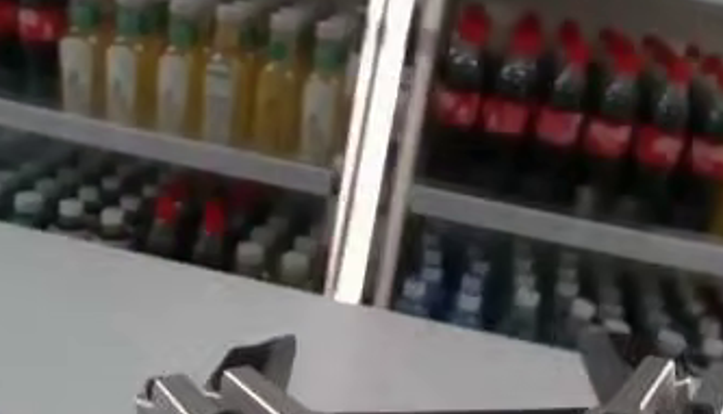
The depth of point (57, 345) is 0.410 m.
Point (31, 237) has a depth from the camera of 0.529 m.
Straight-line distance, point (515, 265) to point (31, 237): 0.571 m.
